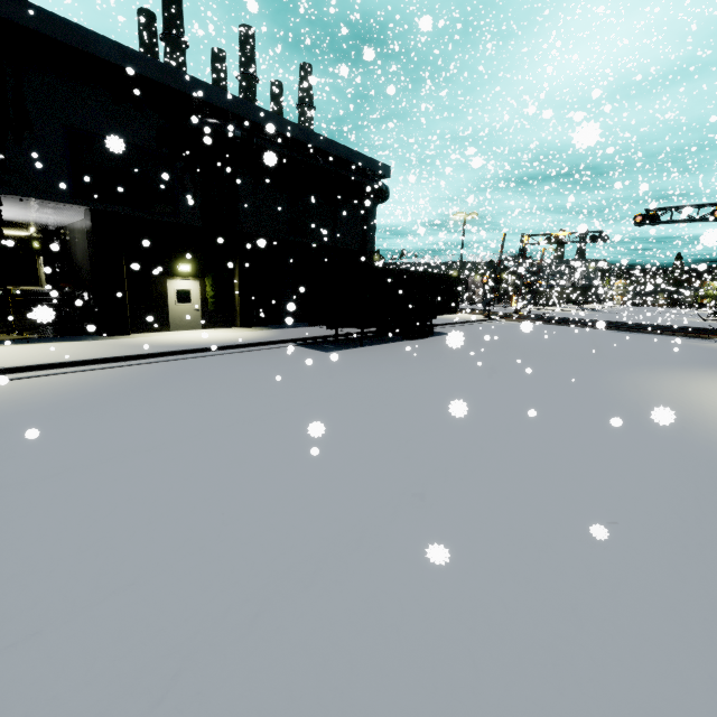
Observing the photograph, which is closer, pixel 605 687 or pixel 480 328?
pixel 605 687

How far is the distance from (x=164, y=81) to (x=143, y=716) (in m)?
18.7

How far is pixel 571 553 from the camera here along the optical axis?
378cm

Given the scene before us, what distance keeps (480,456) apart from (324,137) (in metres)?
20.5

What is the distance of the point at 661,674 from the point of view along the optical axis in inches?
103

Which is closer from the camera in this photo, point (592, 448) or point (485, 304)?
point (592, 448)

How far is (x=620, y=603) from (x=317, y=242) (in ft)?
72.4

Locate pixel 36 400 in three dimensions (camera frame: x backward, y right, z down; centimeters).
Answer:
(-776, -697, 91)

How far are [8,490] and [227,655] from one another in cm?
396

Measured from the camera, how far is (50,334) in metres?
15.0

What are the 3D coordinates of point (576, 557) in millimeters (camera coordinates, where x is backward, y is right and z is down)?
(-3734, 2270, 2071)

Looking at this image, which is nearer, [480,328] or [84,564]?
[84,564]

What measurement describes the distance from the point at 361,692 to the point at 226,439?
4503mm

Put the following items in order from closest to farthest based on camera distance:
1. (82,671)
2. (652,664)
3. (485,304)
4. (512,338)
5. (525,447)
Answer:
1. (82,671)
2. (652,664)
3. (525,447)
4. (512,338)
5. (485,304)

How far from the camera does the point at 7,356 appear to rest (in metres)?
10.5

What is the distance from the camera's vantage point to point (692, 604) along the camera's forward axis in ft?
10.6

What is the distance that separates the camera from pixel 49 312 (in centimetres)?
198

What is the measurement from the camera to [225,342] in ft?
47.6

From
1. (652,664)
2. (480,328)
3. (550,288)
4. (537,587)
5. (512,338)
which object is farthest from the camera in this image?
(550,288)

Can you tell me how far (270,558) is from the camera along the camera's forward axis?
356 cm

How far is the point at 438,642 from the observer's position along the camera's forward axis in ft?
9.11

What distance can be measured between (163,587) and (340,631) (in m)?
1.62

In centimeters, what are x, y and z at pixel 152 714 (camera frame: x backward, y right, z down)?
(-225, -129, 224)
